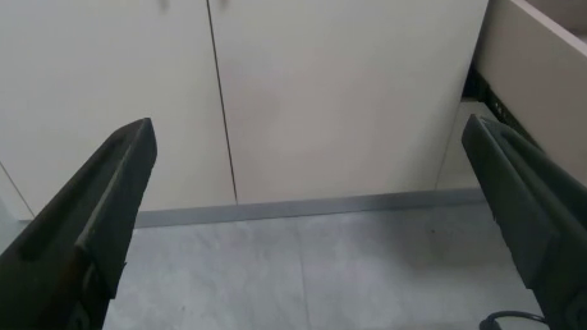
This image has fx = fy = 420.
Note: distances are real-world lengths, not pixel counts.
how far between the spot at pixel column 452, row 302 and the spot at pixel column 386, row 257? As the crow flies, the spot at pixel column 452, row 302 to the spot at pixel column 386, row 257 is 14.6 centimetres.
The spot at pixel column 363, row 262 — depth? From the viewpoint of this photo, the spot at pixel column 363, row 262 is 87.9 centimetres away.
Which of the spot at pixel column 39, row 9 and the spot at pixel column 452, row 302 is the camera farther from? Between the spot at pixel column 39, row 9 and the spot at pixel column 452, row 302, the object deeper in the scene is the spot at pixel column 452, row 302.
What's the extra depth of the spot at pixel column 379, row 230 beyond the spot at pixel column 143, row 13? The extra depth of the spot at pixel column 379, row 230 over the spot at pixel column 143, row 13 is 36.8 centimetres.
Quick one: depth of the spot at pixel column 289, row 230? The camera depth at the spot at pixel column 289, row 230 is 91.9 centimetres.
